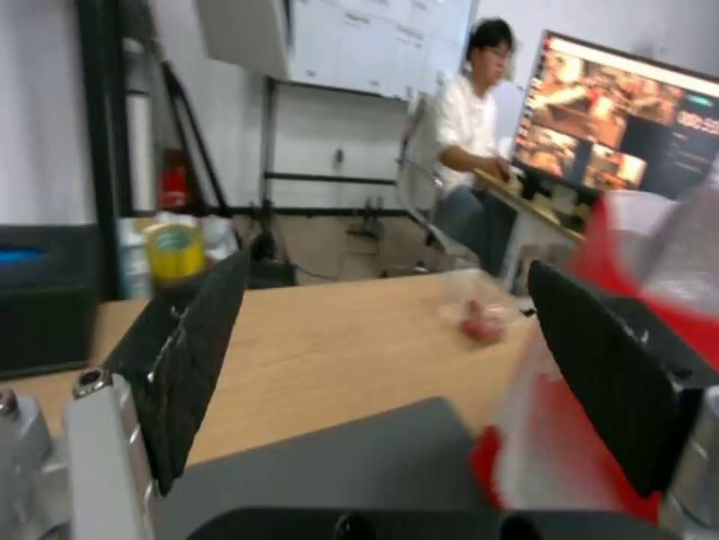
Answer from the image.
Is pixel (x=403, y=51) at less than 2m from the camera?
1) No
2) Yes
1) No
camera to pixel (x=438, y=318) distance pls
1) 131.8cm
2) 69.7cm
2) 69.7cm
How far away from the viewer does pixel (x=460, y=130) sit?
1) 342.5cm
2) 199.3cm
2) 199.3cm
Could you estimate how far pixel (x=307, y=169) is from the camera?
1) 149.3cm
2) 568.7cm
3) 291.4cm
3) 291.4cm
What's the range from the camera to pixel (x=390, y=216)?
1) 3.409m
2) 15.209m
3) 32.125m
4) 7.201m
1) 3.409m
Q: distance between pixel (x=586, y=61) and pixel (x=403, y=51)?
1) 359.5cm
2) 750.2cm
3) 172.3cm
3) 172.3cm
